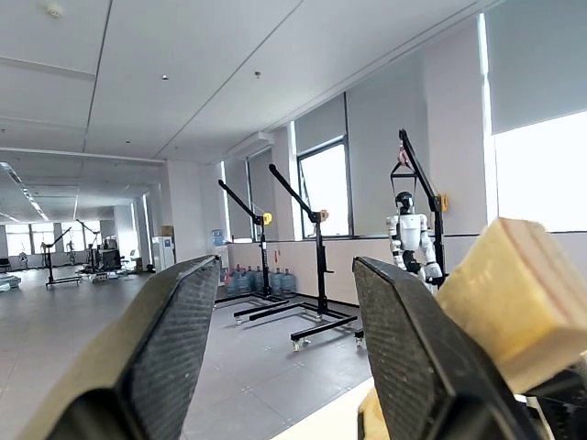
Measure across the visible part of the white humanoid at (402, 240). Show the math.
Real size ≈ 28.9 cm
Endpoints: (389, 244), (427, 233)
Size in the image = √((427 - 389)² + (244 - 233)²) = 40 px
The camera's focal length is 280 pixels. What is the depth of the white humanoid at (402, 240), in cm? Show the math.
Distance from the camera = focal length · real size / size in the image = 280 · 28.9 / 40 = 202.3 cm
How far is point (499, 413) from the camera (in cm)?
5.2
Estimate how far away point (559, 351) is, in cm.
6.5
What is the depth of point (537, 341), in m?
0.066
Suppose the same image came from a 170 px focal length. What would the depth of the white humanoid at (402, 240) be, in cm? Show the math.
Distance from the camera = focal length · real size / size in the image = 170 · 28.9 / 40 = 122.8 cm
